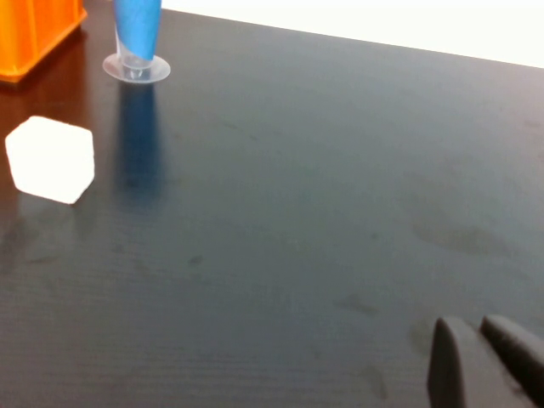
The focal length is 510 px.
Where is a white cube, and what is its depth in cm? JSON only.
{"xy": [49, 152], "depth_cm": 26.6}
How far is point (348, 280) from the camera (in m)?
0.27
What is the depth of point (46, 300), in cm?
23.1
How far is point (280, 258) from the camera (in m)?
0.28
